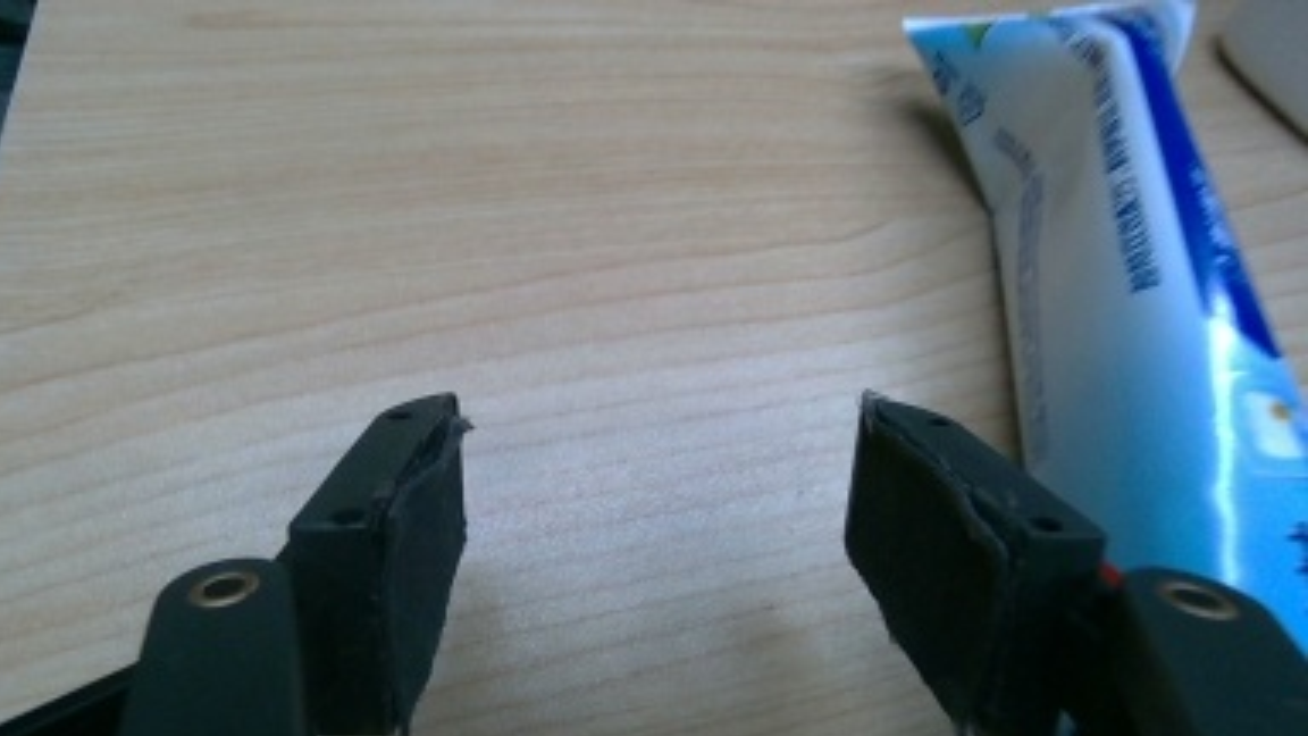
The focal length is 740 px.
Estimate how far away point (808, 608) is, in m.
0.120
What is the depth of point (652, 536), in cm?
12.4
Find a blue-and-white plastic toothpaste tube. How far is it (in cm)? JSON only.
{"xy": [1159, 403], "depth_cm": 10.1}
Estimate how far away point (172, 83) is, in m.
0.174
